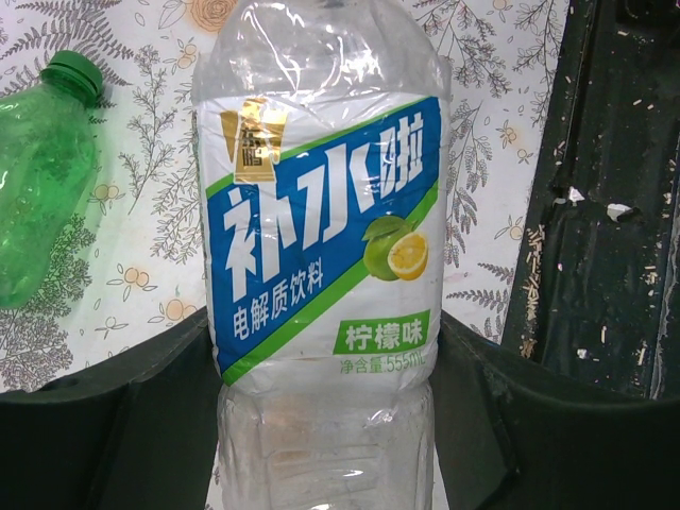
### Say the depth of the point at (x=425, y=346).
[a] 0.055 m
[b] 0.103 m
b

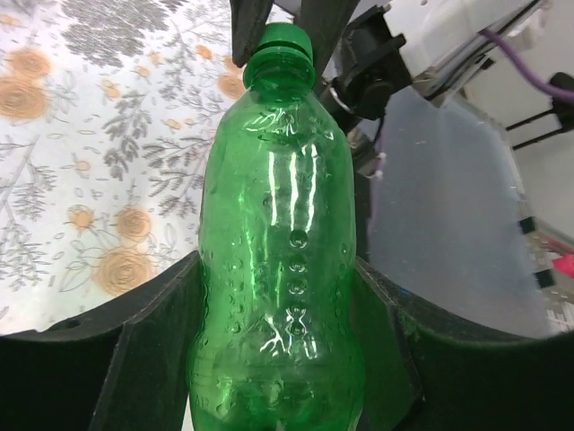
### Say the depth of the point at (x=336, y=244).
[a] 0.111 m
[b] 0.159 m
a

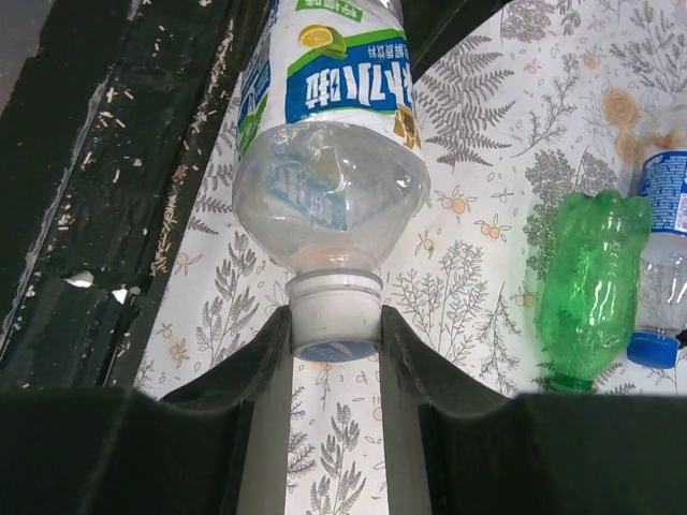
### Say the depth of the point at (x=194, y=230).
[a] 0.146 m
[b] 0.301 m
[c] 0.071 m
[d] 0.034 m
b

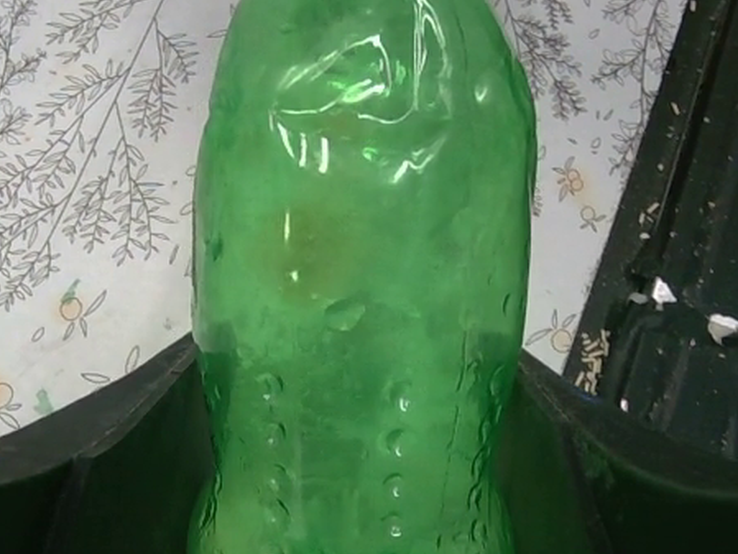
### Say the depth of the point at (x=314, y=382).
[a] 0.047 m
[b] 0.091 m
b

